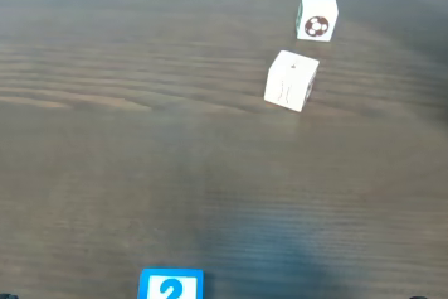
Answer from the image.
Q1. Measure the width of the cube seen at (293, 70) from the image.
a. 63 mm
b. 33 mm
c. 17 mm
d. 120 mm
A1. b. 33 mm

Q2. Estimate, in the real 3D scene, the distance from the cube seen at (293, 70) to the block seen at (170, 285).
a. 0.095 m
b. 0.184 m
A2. b. 0.184 m

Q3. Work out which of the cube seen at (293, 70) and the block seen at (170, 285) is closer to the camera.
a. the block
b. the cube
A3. a. the block

